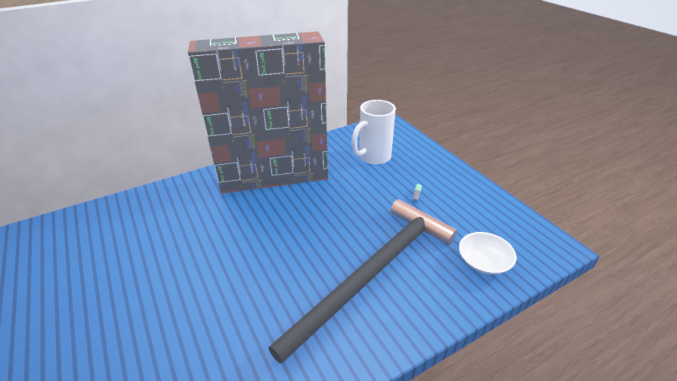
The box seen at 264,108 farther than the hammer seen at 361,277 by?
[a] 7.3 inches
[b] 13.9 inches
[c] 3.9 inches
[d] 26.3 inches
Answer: c
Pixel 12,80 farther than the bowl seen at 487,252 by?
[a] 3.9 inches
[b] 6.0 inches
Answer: b
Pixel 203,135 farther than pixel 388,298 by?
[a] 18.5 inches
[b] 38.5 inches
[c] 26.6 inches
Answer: a
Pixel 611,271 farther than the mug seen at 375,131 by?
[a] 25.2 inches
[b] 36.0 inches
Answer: b
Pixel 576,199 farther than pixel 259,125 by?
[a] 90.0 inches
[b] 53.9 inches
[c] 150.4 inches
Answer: b
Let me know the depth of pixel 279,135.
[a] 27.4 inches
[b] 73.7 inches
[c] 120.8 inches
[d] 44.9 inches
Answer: a
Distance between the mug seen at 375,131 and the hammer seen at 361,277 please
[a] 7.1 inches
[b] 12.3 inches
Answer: b
